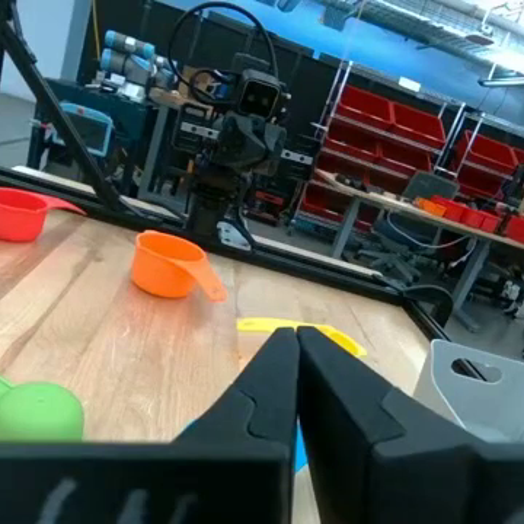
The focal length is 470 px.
Prompt: Printed on a clear overhead transparency and flipped over, which side of the red cup near (13, 208) would the orange cup near (172, 267) show up on, right or left?
Response: left

Prompt: Suppose the robot spins its wrist half a turn around the camera's viewing axis. Would the orange cup near (172, 267) then appear right or left of the red cup near (13, 208)?
Response: left

